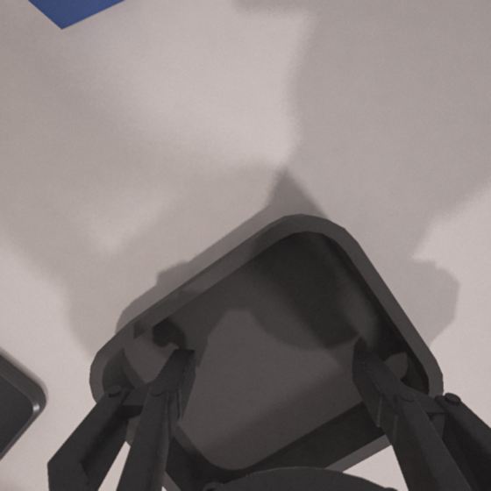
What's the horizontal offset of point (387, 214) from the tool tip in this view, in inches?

Best guess: 1.9 in to the right.

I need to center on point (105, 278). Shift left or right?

The answer is left.

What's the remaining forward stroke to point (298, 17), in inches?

Point (298, 17) is 0.4 in ahead.

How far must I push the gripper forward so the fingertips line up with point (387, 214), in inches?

Still 0.3 in.

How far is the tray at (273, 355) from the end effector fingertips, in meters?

Estimated at 0.005 m.

